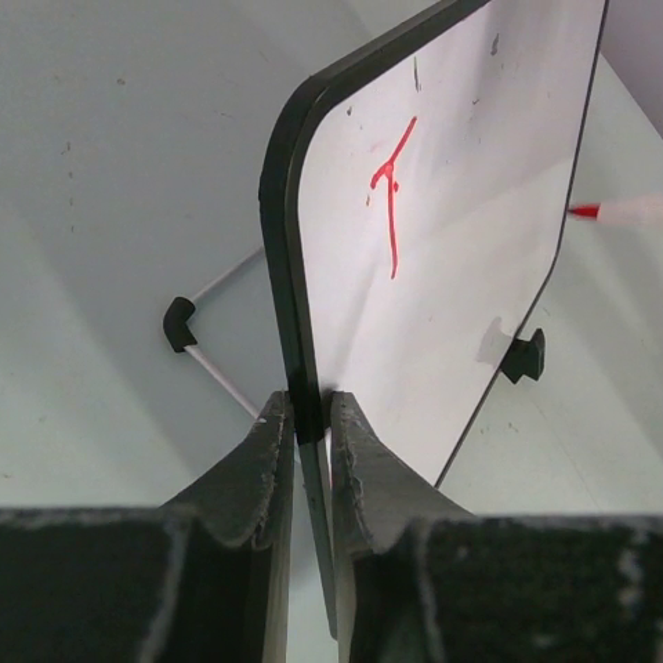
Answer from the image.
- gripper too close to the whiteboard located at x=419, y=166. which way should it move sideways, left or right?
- Left.
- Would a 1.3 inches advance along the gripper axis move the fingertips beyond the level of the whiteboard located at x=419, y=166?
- No.
